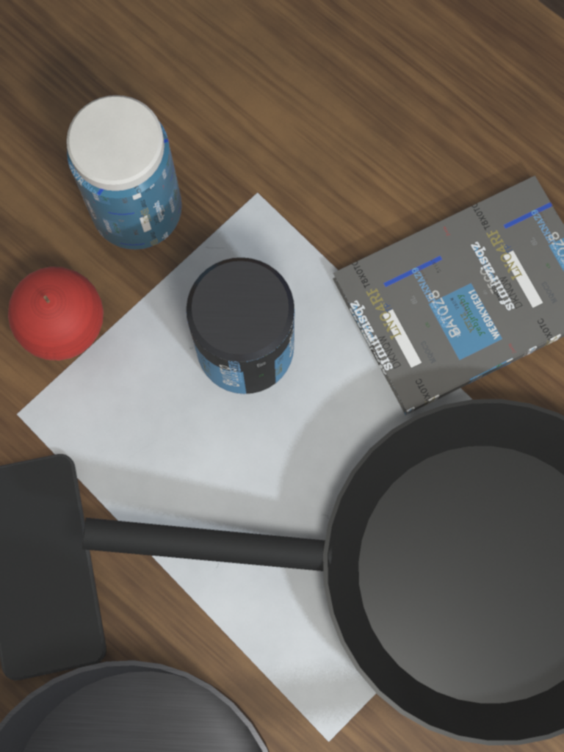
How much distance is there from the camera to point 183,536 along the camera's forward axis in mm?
887

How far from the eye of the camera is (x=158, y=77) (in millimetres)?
1035

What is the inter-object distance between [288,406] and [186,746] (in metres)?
0.257

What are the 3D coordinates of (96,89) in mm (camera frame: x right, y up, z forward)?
(-148, 229, 1033)

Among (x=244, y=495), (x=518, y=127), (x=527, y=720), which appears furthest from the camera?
(x=518, y=127)

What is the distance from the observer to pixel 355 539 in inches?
36.87

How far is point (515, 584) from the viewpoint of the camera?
937 millimetres

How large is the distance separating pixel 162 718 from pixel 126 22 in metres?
0.547

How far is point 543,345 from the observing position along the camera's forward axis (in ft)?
3.197

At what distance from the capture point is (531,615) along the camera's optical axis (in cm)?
93.2

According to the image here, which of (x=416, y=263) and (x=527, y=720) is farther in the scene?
(x=416, y=263)

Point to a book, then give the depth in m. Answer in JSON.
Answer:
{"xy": [462, 294], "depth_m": 0.976}

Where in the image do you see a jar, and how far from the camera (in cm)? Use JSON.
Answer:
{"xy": [125, 171], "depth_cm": 87.2}

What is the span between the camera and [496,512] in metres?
0.949

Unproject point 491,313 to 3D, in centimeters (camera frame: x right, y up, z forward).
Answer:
(15.8, 4.7, 97.3)

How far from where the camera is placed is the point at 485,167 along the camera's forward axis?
1.015 metres

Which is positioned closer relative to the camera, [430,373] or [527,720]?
[527,720]

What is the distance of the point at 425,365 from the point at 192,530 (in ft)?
0.711

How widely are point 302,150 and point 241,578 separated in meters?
0.338
